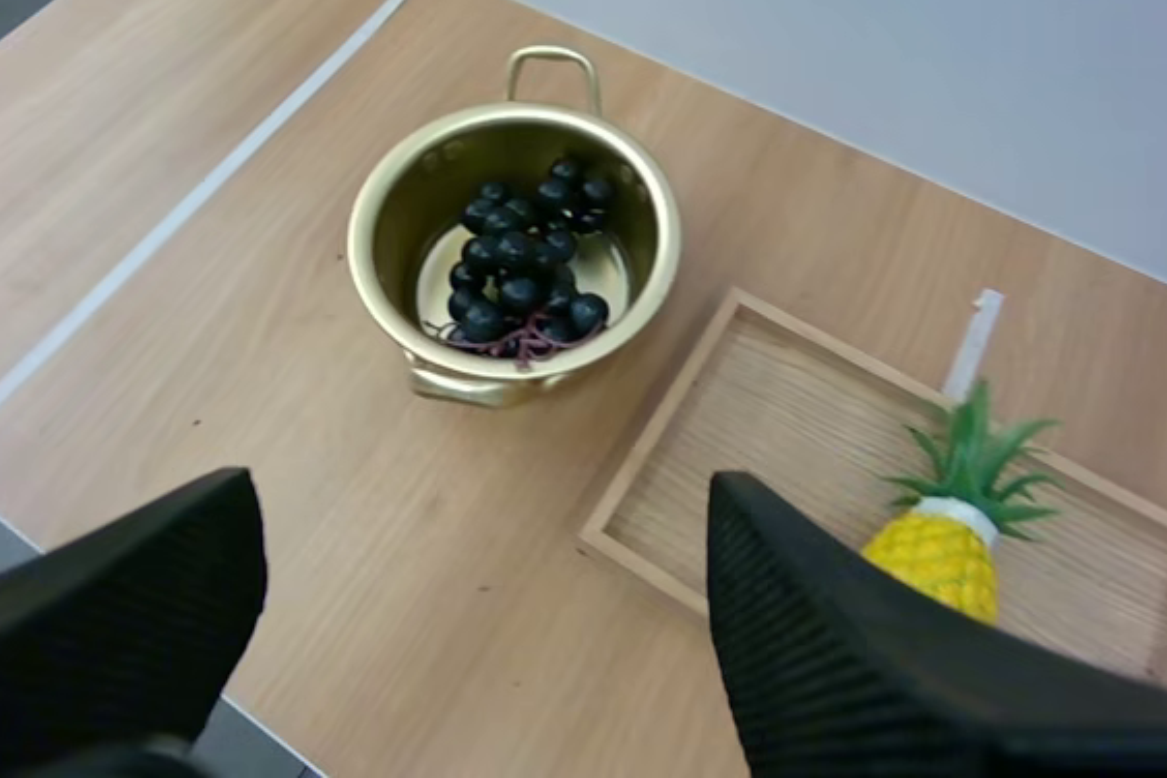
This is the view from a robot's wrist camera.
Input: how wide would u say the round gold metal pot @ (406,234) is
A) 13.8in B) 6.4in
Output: B) 6.4in
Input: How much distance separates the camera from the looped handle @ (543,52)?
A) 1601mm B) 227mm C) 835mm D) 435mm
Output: D) 435mm
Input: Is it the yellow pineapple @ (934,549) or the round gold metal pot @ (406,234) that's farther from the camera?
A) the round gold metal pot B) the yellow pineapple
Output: A) the round gold metal pot
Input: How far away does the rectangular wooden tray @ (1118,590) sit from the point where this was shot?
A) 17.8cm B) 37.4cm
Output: B) 37.4cm
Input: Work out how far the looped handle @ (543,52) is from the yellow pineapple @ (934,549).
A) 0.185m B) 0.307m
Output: B) 0.307m
